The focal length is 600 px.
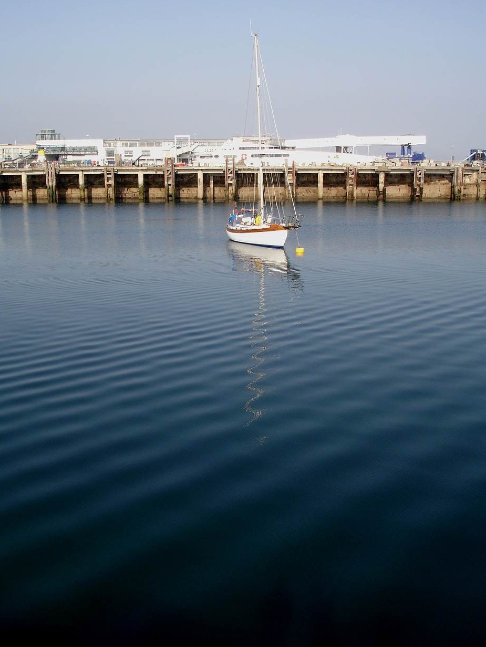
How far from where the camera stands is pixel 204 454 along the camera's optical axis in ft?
33.6

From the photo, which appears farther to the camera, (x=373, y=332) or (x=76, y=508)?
(x=373, y=332)

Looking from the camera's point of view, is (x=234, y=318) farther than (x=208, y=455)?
Yes

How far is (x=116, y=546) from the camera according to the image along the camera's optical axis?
775cm

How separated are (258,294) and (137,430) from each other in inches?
569

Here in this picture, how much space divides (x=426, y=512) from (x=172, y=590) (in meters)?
3.79

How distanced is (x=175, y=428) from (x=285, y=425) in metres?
2.09

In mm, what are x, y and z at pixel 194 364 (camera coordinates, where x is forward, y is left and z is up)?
(15248, 1224, -1038)

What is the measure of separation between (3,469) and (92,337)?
8.39 m

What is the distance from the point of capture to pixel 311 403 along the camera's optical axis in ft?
41.3

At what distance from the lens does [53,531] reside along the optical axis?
8.06m

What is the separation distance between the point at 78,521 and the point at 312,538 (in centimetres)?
321

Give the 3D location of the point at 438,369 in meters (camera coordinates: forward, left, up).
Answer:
(14.81, -4.81, -1.12)

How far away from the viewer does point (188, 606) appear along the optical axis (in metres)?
6.68

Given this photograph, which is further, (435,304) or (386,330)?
(435,304)

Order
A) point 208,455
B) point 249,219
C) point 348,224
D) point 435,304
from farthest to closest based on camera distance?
1. point 348,224
2. point 249,219
3. point 435,304
4. point 208,455

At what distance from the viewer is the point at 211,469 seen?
382 inches

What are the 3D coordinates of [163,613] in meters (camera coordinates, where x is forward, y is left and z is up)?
(6.56, 0.87, -3.16)

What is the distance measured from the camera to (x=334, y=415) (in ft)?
39.1

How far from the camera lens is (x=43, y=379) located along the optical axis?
46.0 feet

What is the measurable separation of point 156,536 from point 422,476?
4.26 metres

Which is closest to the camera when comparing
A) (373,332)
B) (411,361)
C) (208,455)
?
(208,455)

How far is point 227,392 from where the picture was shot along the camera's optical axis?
43.7 feet
